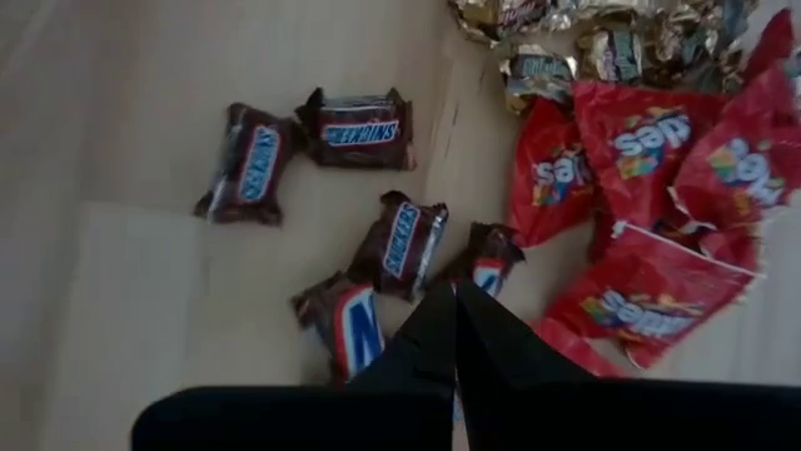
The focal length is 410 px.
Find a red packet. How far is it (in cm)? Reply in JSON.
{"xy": [552, 179], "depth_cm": 18.2}
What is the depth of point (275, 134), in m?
0.153
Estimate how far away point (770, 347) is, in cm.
24.1
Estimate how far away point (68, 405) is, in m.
0.156
